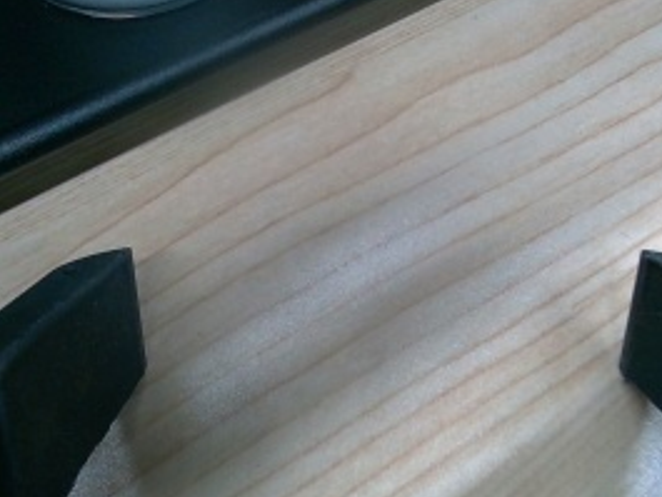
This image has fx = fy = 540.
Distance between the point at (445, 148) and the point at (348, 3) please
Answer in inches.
~1.7 inches
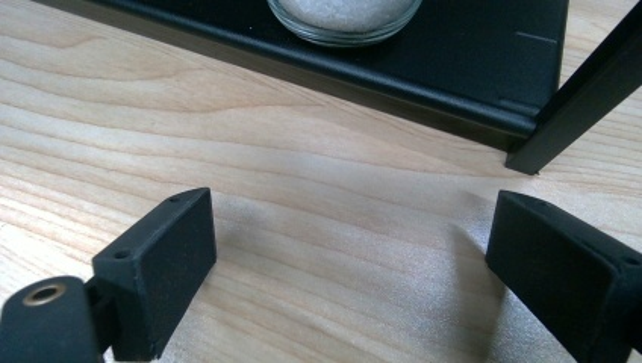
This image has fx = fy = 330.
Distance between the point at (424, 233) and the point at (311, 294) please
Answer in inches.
~2.0 inches
